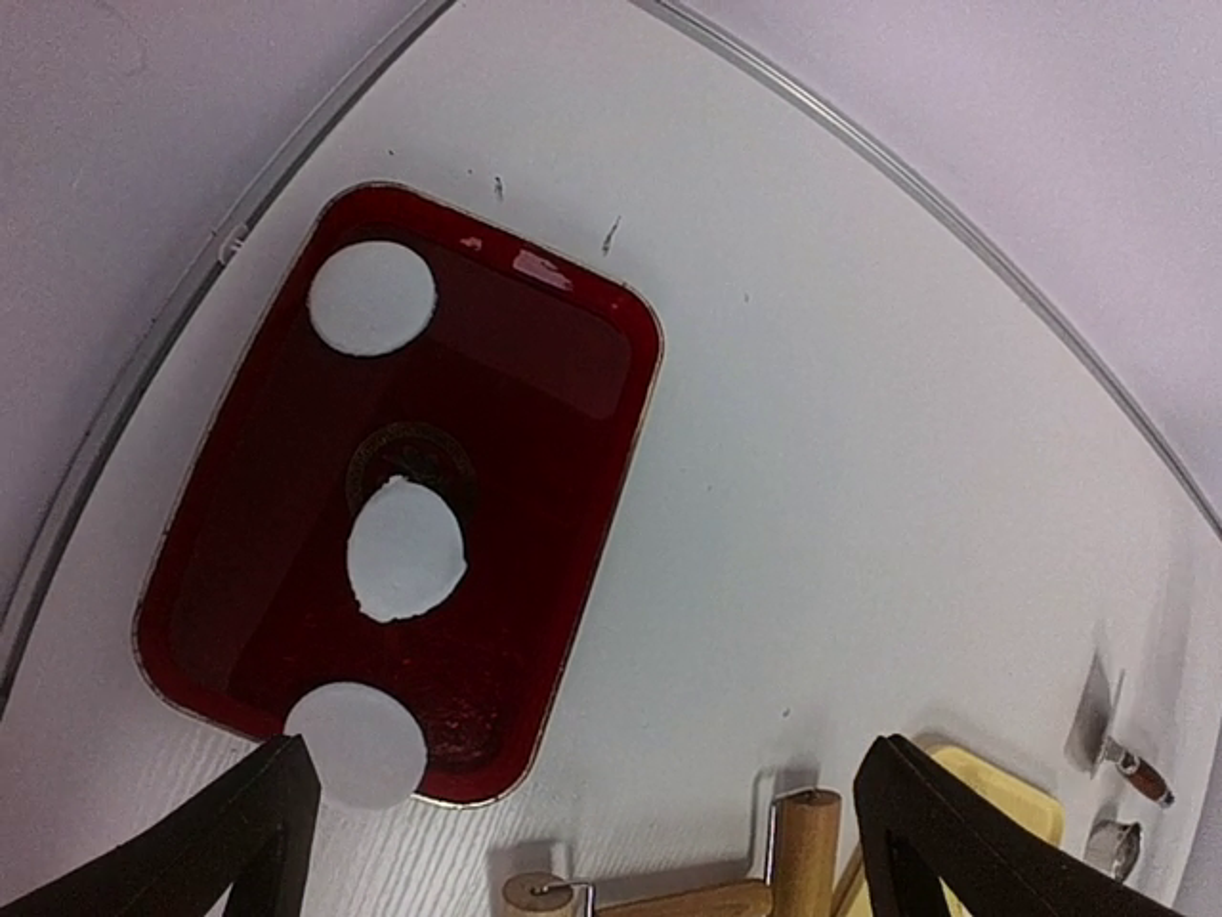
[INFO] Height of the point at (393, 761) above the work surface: 1.9 centimeters
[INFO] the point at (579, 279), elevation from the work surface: 1.6 centimeters
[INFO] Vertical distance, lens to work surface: 27.8 centimeters
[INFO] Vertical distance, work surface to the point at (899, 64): 5.7 centimeters
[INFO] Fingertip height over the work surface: 18.1 centimeters
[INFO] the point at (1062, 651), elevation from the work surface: 0.0 centimeters
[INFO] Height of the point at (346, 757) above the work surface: 2.2 centimeters
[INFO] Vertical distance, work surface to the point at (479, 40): 0.0 centimeters
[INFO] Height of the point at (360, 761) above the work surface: 2.2 centimeters
